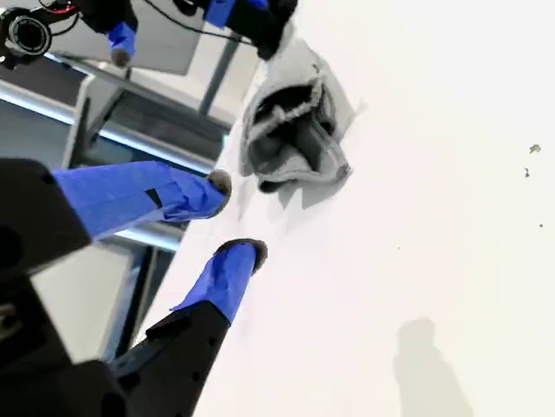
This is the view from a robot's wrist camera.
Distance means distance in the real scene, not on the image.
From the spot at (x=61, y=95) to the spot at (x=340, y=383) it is 236.0 cm.
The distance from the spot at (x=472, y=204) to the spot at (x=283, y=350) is 15.3 cm.
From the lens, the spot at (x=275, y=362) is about 25.8 cm away.
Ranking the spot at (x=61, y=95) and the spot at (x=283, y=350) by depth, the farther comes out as the spot at (x=61, y=95).
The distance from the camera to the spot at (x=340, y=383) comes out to 19.0 cm.
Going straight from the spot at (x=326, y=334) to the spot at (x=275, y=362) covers 6.0 cm.
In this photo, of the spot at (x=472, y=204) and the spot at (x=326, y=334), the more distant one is the spot at (x=326, y=334).
